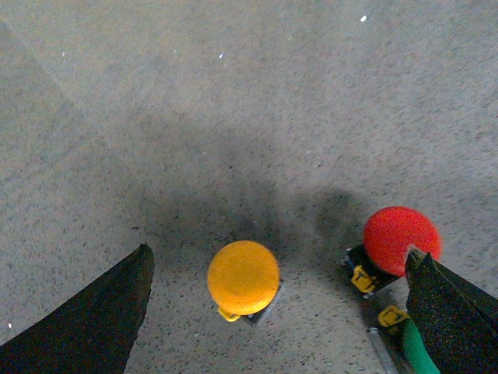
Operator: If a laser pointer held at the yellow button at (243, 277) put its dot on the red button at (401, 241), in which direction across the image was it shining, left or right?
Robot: Right.
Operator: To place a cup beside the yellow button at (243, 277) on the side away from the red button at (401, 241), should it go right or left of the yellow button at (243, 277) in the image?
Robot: Left.
